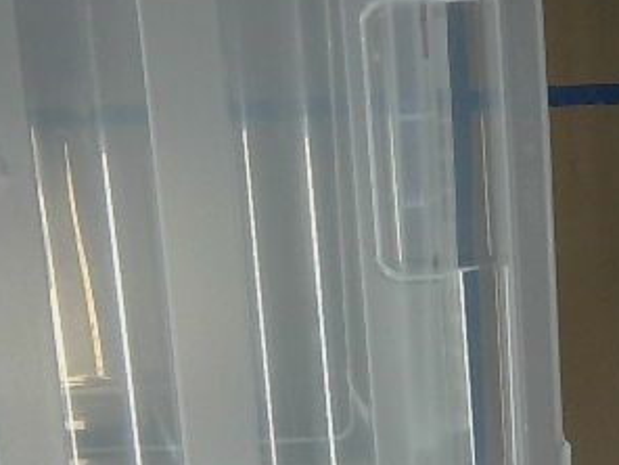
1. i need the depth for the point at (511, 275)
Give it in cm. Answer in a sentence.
The depth of the point at (511, 275) is 29.8 cm.
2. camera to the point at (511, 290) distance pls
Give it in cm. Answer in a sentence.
In this image, the depth of the point at (511, 290) is roughly 30.0 cm.
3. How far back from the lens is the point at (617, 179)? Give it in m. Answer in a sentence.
Along the camera's viewing axis, the point at (617, 179) is 0.466 m out.
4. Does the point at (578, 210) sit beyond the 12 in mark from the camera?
yes
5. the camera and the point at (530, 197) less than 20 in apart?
yes
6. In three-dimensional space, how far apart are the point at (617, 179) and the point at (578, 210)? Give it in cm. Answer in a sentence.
Taking depth into account, the point at (617, 179) and the point at (578, 210) are 2.5 cm apart.
